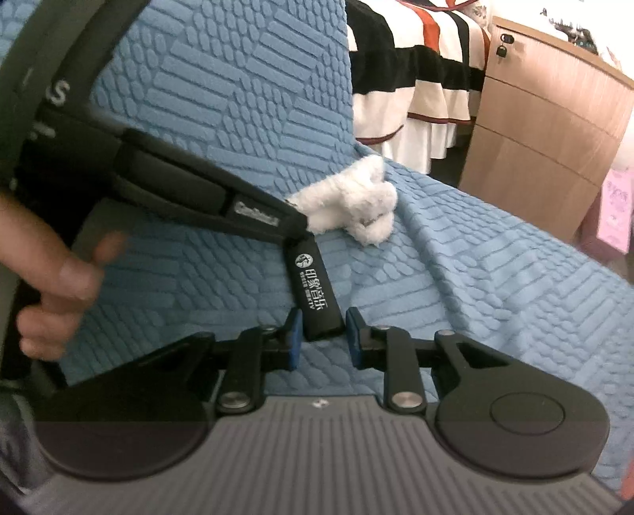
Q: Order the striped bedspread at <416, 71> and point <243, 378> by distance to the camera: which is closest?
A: Point <243, 378>.
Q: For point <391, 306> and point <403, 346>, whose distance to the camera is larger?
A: Point <391, 306>.
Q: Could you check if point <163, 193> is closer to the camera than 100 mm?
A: Yep.
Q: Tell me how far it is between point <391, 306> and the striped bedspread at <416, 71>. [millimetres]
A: Approximately 453 mm.
